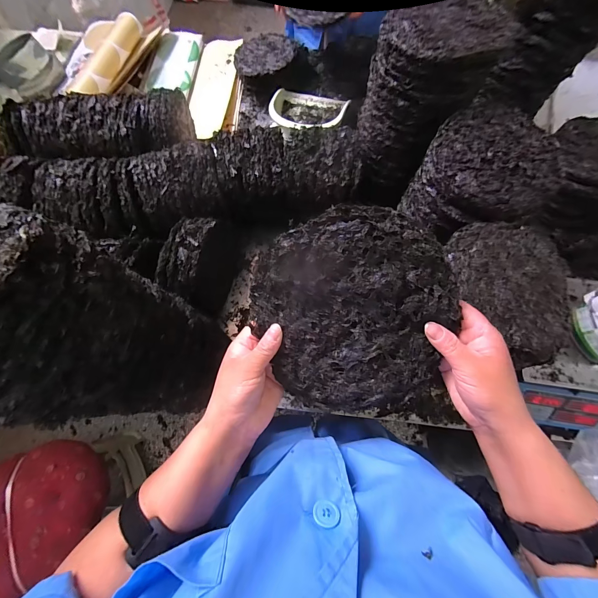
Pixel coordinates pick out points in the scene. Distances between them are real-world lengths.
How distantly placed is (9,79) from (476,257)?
4.567ft

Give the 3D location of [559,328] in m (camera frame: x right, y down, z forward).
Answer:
(0.362, 0.041, 0.406)

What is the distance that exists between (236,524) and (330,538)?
67mm

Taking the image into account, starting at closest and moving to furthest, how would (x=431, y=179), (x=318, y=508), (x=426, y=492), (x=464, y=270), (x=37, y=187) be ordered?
(x=318, y=508) < (x=426, y=492) < (x=464, y=270) < (x=431, y=179) < (x=37, y=187)

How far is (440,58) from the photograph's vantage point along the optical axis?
0.449 m

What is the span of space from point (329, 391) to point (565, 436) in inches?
25.21

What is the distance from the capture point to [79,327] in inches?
10.40

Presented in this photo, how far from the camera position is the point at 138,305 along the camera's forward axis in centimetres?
34.9

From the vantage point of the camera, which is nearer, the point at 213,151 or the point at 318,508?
the point at 318,508

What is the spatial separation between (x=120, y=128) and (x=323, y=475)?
0.809 metres

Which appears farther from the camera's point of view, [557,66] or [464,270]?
[557,66]

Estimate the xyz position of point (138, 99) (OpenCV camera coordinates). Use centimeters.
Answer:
(-37.5, -46.6, 68.0)

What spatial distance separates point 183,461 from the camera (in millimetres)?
263

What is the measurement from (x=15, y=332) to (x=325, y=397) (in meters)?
0.263

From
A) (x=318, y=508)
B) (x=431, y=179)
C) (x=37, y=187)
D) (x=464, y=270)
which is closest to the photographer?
(x=318, y=508)

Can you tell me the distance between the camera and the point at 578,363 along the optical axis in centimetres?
55.9

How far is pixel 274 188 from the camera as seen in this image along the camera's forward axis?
0.631 m

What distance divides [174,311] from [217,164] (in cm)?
35.4

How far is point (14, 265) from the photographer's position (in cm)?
22.5

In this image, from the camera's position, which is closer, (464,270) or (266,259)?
(266,259)

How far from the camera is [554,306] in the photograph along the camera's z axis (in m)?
0.415

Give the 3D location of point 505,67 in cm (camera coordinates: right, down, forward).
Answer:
(48.6, -54.4, 68.6)

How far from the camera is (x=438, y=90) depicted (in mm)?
501
